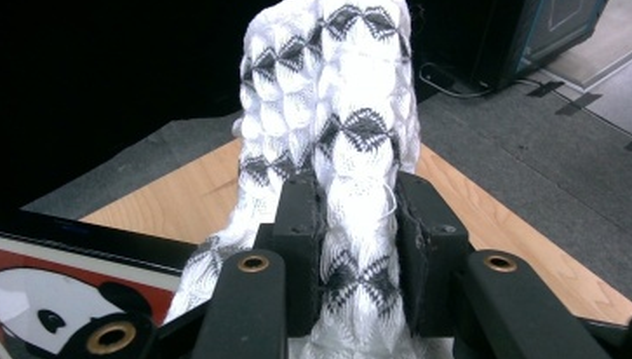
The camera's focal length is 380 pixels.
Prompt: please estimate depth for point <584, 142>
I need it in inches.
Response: 52.5 in.

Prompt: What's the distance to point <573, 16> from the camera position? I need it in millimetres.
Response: 1488 mm.

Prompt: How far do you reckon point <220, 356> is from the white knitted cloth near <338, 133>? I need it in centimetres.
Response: 5.9 cm.

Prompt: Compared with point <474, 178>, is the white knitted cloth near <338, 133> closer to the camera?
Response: Yes.

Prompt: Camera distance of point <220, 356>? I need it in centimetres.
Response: 5.0 cm.

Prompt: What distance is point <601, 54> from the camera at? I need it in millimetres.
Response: 1638 mm.

